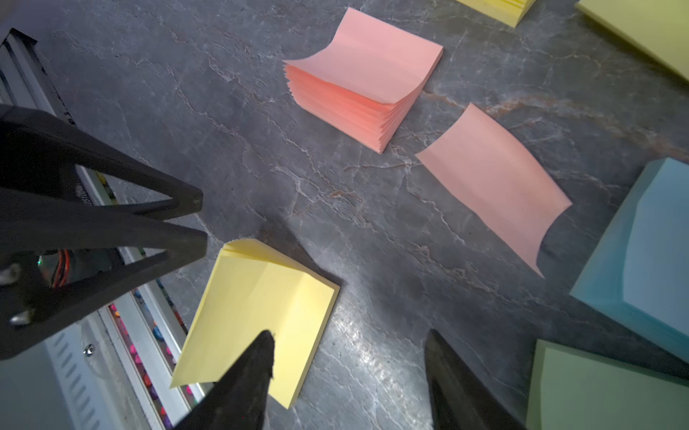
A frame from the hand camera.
Q: Suppose I rotate this shot 90° counterclockwise to make it portrait. Will the green page located at (592, 391) sit higher or lower in the frame than the curled top page located at (479, 162)?
A: higher
Q: If the curled top page located at (479, 162) were pushed a little toward the left edge of the frame, would it get farther from the centre?
A: no
Q: If this image were split down the middle into two tiles, which tile would lack the green page located at (592, 391), right or left?
A: left
Q: Rotate this image 180 degrees: would the curled top page located at (479, 162) then appear lower than the green page located at (592, 391)?
A: yes
